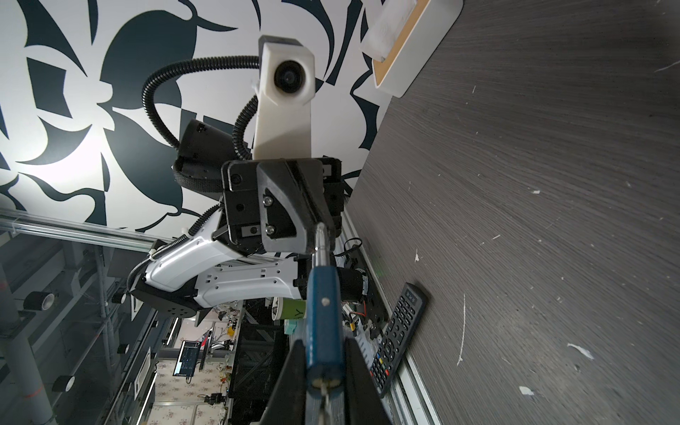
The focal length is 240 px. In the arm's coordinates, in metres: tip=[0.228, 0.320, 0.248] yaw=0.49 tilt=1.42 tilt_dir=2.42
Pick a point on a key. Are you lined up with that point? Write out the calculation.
Key: at (325, 361)
Where the gripper would land if lowered vertically: (632, 384)
Error right in the image ~ 0.021 m (measured in the arm's xy plane; from this camera angle, the point appears left of the landing spot)
Error up in the image ~ -0.008 m (measured in the arm's xy plane; from this camera angle, the point appears above the landing spot)
Image right, in the arm's axes = (cos(yaw), sin(yaw)) = (cos(0.49), sin(0.49)) = (0.882, 0.471)
Image up, in the arm's axes = (-sin(yaw), cos(yaw)) = (-0.471, 0.882)
Move = error right * image right + error up * image up = 0.021 * (0.882, 0.471) + (-0.008) * (-0.471, 0.882) = (0.022, 0.003) m
Target = tip + move = (0.228, 0.320) + (0.022, 0.003) = (0.250, 0.323) m
Length of the move = sqrt(0.022**2 + 0.003**2) = 0.022 m
Lined up (within 0.02 m)? 0.022 >= 0.02, so no
